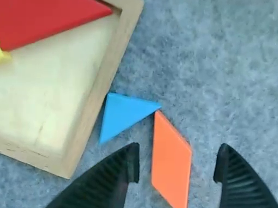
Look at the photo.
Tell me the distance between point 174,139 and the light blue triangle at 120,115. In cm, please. 3.7 cm
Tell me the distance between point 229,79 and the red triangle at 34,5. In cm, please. 12.4 cm
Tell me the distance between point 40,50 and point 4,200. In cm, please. 10.5 cm
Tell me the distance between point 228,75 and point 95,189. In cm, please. 10.9 cm
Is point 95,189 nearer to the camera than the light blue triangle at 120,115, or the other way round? point 95,189
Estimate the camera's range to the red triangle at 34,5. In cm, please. 14.4 cm
